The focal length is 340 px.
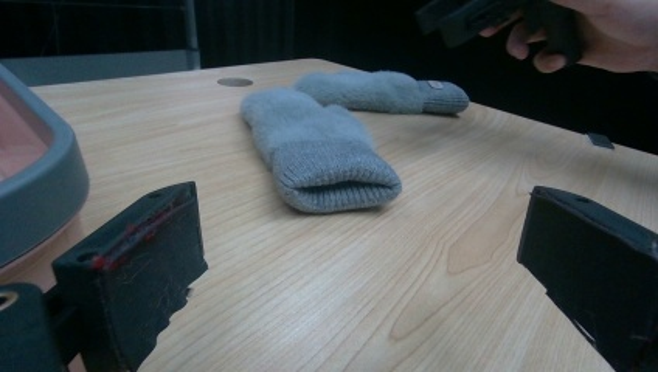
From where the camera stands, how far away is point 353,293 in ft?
0.556

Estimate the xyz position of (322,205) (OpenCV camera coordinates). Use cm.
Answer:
(-0.5, 1.2, 22.0)

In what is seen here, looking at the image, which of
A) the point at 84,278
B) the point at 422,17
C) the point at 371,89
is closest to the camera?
the point at 84,278

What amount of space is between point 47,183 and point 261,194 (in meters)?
0.166

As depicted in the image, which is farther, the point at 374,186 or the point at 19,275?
the point at 374,186

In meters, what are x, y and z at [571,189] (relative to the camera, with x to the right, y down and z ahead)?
(0.209, 0.003, 0.288)

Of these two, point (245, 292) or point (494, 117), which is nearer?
point (245, 292)

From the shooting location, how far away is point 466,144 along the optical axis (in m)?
0.360

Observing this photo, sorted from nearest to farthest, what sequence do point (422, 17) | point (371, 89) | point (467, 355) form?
point (467, 355)
point (422, 17)
point (371, 89)

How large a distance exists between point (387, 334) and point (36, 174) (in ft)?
0.453

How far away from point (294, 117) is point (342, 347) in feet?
0.666

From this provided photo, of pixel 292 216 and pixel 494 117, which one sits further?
pixel 494 117

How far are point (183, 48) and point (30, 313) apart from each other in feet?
4.759

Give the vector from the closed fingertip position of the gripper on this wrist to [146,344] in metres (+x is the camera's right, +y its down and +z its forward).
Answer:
(-0.049, 0.027, -0.042)

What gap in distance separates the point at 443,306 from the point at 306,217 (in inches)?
3.85

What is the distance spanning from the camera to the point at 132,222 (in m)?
0.071

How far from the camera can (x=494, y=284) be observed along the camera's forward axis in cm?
18.4

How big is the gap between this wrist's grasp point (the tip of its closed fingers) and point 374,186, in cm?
11.4

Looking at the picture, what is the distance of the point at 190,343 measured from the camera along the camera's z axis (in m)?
0.138

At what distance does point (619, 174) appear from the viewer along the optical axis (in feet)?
1.075

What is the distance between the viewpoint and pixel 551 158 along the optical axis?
34.6cm

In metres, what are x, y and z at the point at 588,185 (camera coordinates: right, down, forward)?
(0.232, -0.001, 0.299)

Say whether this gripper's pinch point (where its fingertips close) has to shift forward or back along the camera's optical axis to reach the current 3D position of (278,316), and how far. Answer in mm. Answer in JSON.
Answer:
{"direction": "forward", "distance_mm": 40}

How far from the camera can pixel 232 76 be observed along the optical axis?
0.513m

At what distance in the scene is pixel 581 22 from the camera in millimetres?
289

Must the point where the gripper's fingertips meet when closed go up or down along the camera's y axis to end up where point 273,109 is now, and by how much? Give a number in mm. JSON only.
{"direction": "up", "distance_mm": 77}

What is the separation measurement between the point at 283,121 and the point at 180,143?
94mm
